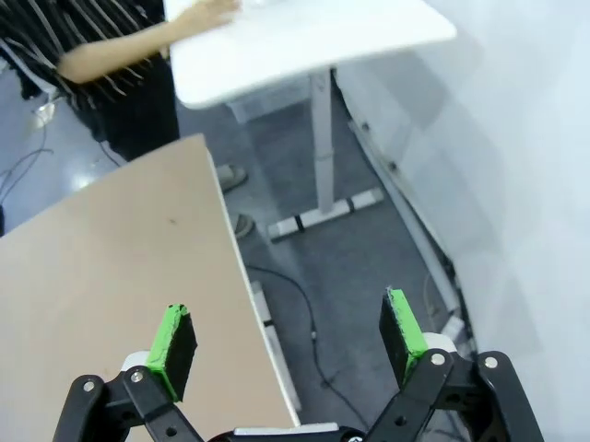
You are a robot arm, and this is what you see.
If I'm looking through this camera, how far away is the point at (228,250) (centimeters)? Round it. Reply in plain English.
Estimated at 43 cm.

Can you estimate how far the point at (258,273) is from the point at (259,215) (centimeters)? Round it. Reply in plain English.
Roughly 28 cm.

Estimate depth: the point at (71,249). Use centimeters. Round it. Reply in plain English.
Estimated at 47 cm.

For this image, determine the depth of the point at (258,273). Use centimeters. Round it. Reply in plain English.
The camera is 149 cm from the point at (258,273).

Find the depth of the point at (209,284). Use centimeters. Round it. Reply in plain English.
About 41 cm from the camera.

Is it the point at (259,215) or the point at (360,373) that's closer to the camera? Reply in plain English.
The point at (360,373) is in front.

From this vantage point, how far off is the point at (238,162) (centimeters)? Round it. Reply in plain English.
173 cm, roughly.

